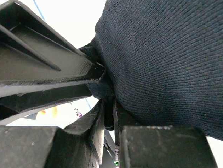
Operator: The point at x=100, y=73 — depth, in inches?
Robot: Roughly 4.7in.
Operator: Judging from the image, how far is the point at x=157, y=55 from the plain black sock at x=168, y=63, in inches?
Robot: Roughly 0.3in.
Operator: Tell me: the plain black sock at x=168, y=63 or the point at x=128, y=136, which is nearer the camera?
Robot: The point at x=128, y=136.
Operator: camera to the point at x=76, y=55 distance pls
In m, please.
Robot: Roughly 0.112m.
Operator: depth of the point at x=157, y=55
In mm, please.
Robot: Roughly 69mm.
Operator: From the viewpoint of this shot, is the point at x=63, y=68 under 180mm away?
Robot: Yes.
